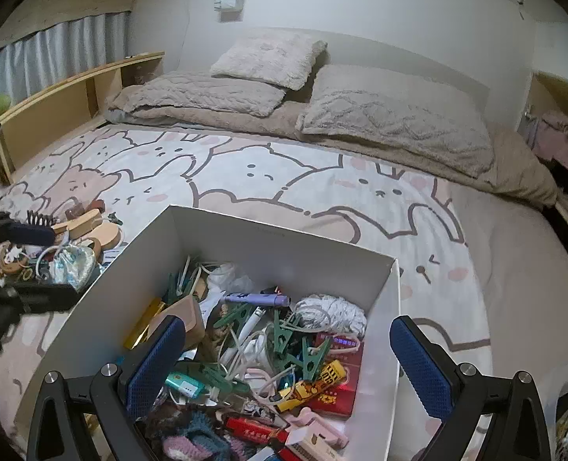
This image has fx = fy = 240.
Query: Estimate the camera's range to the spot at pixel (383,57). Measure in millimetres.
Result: about 813 mm
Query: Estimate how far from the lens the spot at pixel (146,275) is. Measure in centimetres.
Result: about 24.5 cm
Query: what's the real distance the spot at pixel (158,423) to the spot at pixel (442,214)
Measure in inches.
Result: about 24.1 in
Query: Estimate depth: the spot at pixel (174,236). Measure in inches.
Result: about 11.4 in
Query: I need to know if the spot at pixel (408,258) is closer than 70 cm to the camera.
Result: yes
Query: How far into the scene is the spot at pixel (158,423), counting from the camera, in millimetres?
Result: about 140 mm
